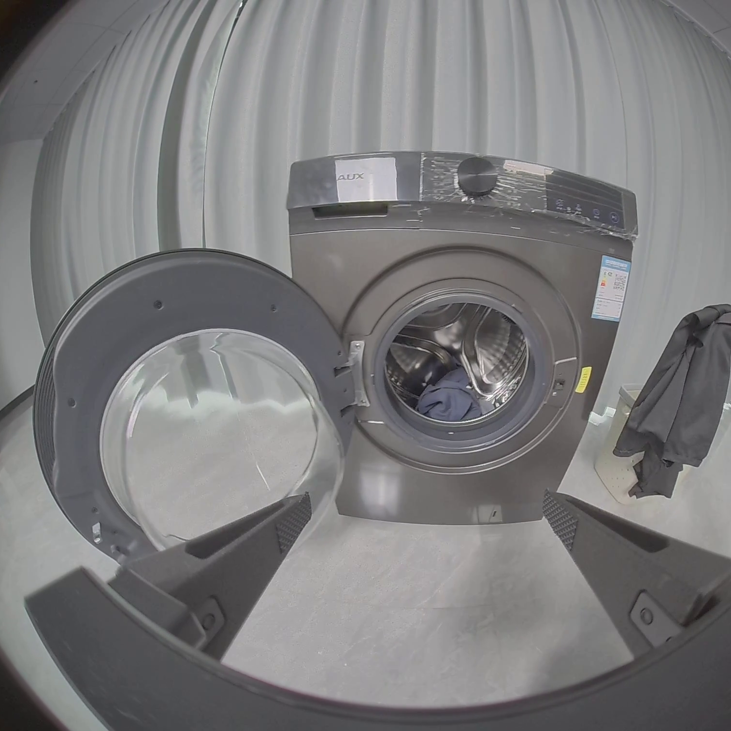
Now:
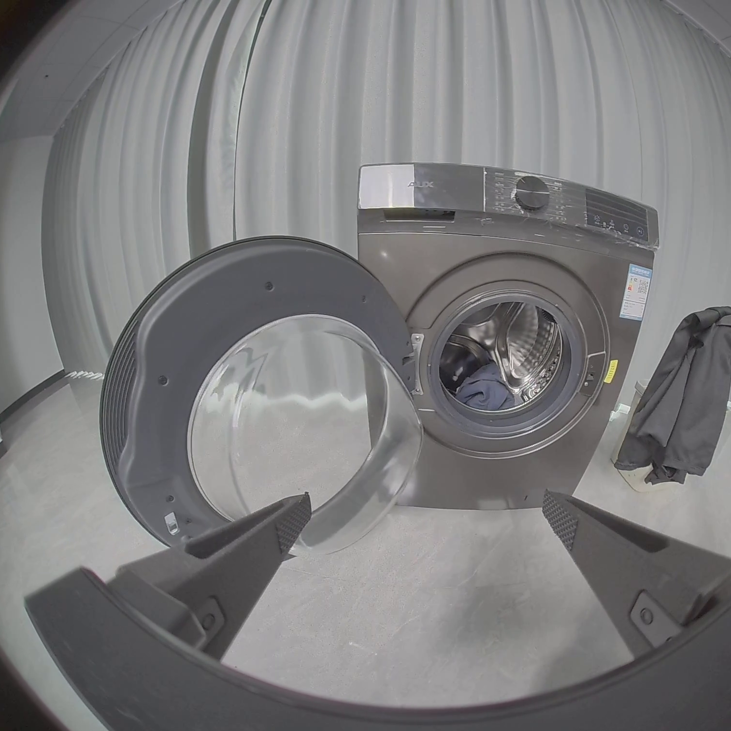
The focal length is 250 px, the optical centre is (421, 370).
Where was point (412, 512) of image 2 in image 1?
[374, 525]
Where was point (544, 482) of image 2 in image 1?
[514, 498]
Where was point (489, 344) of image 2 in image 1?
[456, 348]
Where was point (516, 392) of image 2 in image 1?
[488, 399]
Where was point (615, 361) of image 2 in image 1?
[588, 368]
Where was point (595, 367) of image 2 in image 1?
[564, 375]
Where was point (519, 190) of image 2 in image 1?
[462, 174]
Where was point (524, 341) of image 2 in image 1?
[499, 344]
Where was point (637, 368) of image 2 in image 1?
[618, 374]
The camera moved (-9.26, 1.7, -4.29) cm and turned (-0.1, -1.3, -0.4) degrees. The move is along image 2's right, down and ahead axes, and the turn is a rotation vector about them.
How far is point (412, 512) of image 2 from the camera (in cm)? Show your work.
In image 1: (374, 525)
Lens distortion: too large to triangulate
Estimated depth ≈ 67.5 cm
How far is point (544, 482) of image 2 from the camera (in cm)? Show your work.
In image 1: (514, 498)
Lens distortion: too large to triangulate
Estimated depth ≈ 61.4 cm
